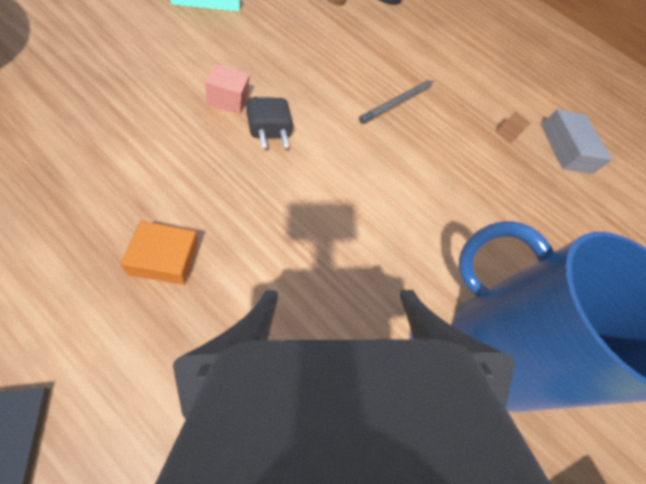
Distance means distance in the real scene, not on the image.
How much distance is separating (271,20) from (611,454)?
516mm

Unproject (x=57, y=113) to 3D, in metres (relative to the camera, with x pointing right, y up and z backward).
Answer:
(-0.210, 0.102, -0.275)

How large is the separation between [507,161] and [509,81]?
165 mm

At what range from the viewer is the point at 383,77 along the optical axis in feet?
1.308

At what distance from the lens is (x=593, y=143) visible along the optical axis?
0.383m

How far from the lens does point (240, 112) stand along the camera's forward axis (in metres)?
0.316

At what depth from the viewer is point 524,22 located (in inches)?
22.26

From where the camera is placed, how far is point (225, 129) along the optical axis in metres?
0.307

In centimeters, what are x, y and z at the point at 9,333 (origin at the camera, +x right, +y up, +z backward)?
(-17.6, -5.1, -20.0)

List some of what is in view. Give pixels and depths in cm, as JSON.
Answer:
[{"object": "cube", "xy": [512, 128], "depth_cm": 38.0}, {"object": "block", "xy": [160, 253], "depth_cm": 22.2}, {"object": "pen", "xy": [395, 102], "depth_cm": 36.7}, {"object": "charger", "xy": [268, 119], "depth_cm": 29.2}, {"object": "mug", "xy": [614, 303], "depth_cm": 21.8}]

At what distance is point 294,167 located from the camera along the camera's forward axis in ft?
0.997

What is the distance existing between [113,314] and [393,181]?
0.803 ft

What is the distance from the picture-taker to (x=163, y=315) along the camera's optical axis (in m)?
0.222

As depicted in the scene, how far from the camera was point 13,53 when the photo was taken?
294mm
